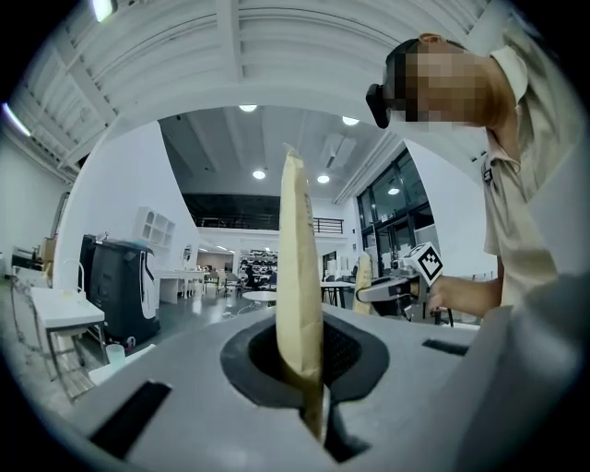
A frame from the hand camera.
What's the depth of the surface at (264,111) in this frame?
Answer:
Roughly 402.2 centimetres.
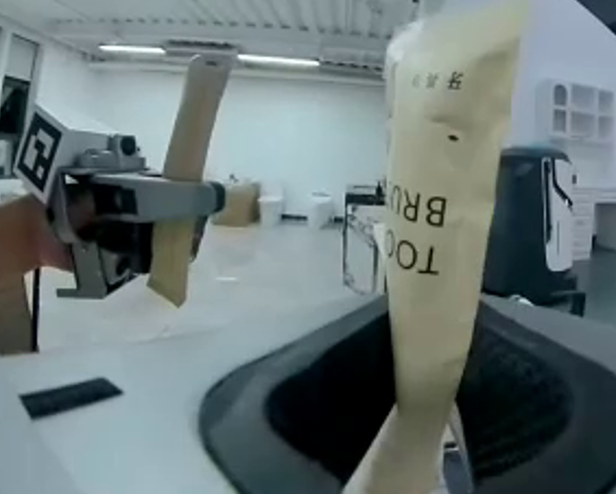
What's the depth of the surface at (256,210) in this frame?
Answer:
Roughly 589.0 centimetres.
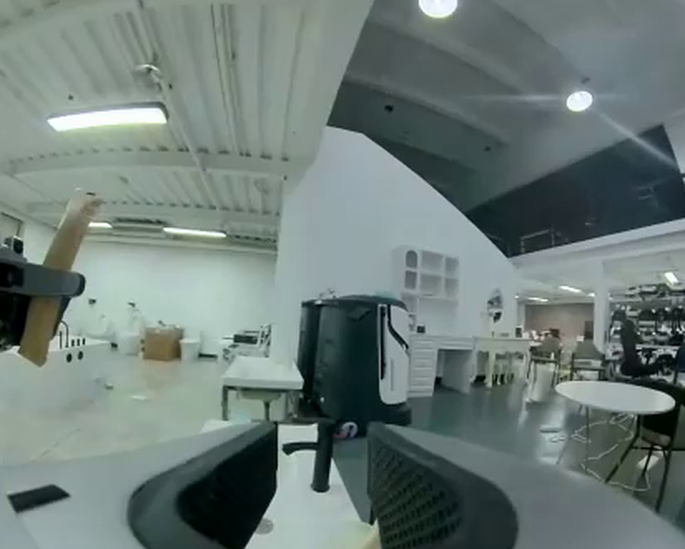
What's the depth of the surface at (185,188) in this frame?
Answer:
Roughly 337.1 centimetres.
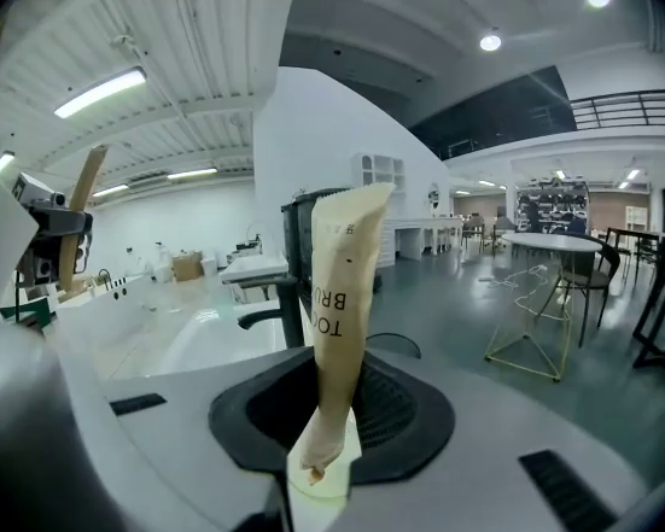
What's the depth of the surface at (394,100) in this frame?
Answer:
Roughly 564.2 centimetres.
